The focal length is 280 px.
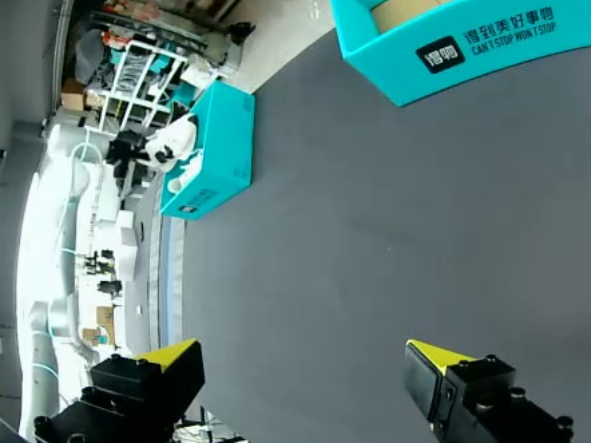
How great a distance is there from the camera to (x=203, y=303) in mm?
817

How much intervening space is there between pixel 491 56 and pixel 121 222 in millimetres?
2685

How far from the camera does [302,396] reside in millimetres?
450

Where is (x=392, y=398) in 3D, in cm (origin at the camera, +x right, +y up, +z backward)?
(13.7, -24.9, -32.4)

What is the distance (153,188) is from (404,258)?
1.80m

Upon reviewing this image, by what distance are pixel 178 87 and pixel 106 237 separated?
2.46 meters

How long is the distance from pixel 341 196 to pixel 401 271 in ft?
0.55

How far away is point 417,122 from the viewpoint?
1.231 feet

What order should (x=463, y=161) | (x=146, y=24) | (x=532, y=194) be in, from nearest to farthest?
(x=532, y=194)
(x=463, y=161)
(x=146, y=24)

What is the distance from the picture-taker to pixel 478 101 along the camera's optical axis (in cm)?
30.3

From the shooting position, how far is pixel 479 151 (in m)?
0.30

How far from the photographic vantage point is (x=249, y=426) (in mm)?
560

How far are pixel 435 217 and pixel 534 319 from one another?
7.29 inches

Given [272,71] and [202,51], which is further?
[202,51]

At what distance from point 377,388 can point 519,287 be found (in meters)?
0.24

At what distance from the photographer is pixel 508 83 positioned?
266 mm

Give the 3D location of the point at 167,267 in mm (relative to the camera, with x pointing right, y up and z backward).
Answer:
(-606, -206, -1220)

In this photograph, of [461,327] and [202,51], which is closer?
[461,327]

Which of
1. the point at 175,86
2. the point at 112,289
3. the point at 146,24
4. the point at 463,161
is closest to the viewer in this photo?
the point at 463,161

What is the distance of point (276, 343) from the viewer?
1.740 feet

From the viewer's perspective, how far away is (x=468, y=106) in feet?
1.03

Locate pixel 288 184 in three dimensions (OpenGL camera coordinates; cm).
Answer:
(-1.5, 7.8, -58.3)

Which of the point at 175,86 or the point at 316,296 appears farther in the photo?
the point at 175,86
